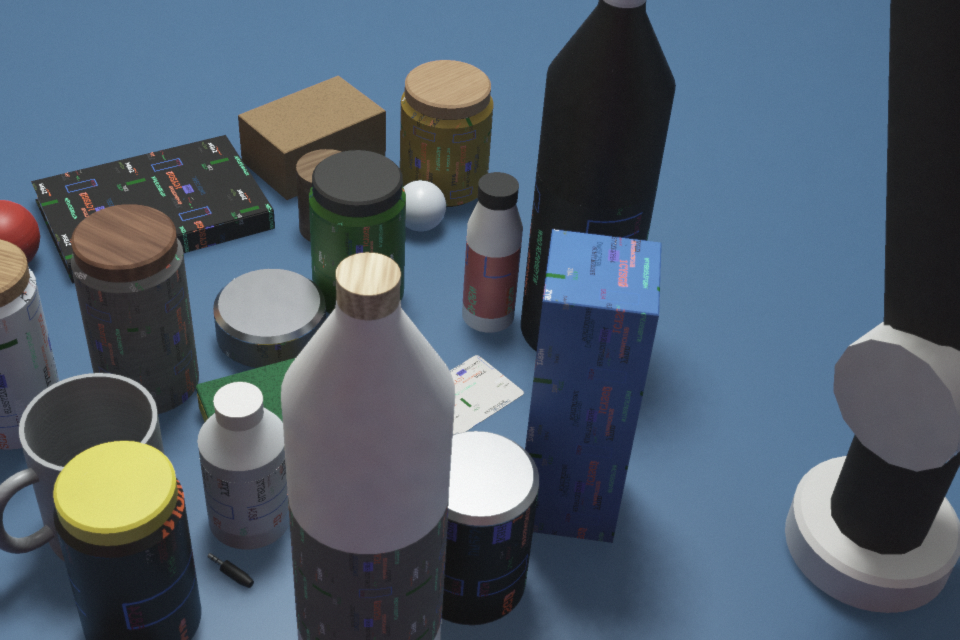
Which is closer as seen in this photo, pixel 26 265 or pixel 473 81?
pixel 26 265

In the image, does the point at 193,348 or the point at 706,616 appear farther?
the point at 193,348

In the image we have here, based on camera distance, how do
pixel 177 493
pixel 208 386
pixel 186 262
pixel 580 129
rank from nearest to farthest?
pixel 177 493, pixel 580 129, pixel 208 386, pixel 186 262

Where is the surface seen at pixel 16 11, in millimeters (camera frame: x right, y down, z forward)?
(-480, -319, 1346)

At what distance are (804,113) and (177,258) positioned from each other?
0.685 m

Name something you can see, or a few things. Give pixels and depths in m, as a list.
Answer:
- jar (446, 128): 1.083 m
- bottle (492, 255): 0.978 m

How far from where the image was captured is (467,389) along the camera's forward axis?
984 millimetres

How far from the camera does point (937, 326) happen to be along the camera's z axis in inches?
28.66

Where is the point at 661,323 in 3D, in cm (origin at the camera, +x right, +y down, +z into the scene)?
(14.7, 0.3, 105.2)

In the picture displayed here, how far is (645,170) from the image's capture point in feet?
2.933

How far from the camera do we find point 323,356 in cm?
62.3

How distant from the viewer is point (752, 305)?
3.523ft

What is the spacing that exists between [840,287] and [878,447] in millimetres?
340

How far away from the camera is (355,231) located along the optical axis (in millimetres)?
964

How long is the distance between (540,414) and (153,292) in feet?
0.897

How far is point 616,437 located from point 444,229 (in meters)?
0.364

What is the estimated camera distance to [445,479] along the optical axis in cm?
68.1

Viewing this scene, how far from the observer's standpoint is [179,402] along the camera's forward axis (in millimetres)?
947
